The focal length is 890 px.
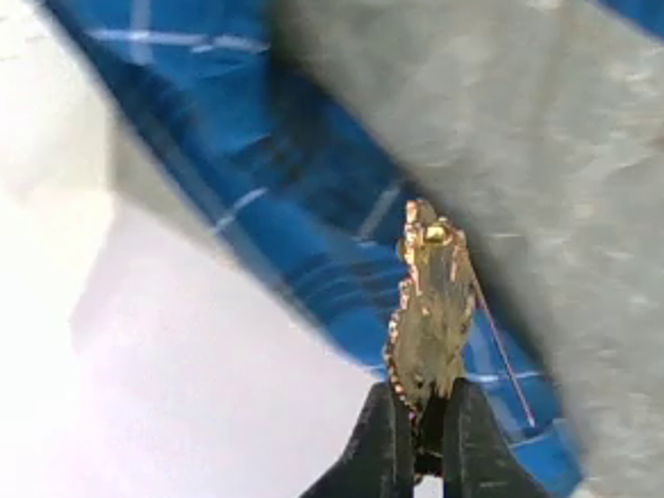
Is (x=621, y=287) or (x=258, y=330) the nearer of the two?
(x=621, y=287)

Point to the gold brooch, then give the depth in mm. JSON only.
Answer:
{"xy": [433, 314], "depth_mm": 131}

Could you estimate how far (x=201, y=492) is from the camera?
0.550 meters

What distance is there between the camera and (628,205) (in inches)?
12.31

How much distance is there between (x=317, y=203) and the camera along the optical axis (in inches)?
13.58

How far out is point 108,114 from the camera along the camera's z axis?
44.3 centimetres

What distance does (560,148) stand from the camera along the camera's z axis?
31.0cm

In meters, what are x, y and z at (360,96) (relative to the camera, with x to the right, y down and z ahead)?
(0.012, -0.058, 0.347)

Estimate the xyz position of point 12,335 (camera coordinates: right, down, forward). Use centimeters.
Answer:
(-19.0, 5.2, 56.0)

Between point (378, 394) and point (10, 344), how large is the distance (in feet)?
1.557

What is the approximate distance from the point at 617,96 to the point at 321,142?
0.116 meters

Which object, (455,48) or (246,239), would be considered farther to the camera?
(246,239)

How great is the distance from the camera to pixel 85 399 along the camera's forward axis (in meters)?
0.558

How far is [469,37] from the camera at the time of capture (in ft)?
0.960

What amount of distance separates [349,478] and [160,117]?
1.096 feet

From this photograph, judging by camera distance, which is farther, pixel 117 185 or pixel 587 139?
pixel 117 185

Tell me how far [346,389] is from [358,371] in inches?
0.58

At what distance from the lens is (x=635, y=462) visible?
457 millimetres
